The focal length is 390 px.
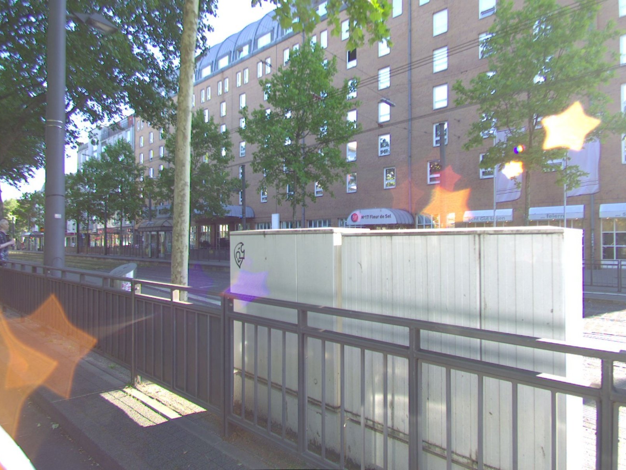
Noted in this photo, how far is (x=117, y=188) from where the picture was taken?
120 feet

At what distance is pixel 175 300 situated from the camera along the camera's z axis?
9.27m

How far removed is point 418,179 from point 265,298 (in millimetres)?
22622

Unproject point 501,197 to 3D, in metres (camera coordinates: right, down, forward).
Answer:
(10.64, -2.08, 22.44)

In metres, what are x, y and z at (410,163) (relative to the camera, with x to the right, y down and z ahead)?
(7.71, -5.52, 31.25)

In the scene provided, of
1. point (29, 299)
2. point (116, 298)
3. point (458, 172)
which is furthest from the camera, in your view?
point (458, 172)

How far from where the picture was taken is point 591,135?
13.5 meters

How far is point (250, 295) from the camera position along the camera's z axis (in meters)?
12.0

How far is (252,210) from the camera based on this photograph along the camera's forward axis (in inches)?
1733

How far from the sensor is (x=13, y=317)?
691 centimetres

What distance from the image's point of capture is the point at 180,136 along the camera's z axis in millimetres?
4148

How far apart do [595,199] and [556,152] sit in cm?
1548

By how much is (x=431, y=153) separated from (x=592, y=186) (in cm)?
1219

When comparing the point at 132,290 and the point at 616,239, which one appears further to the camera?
the point at 616,239

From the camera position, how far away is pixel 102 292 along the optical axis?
34.0ft

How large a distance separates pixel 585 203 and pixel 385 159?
14.2m

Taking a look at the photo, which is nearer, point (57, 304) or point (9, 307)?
point (57, 304)

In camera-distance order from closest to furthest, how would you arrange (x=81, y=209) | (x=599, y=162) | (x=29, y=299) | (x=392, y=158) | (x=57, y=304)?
1. (x=57, y=304)
2. (x=29, y=299)
3. (x=599, y=162)
4. (x=392, y=158)
5. (x=81, y=209)

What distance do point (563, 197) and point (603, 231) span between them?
283cm

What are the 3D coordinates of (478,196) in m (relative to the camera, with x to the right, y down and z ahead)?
(11.56, -2.64, 27.84)

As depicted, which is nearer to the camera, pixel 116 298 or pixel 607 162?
pixel 116 298

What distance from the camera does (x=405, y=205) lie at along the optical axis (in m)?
31.6

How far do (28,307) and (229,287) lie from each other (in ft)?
27.2
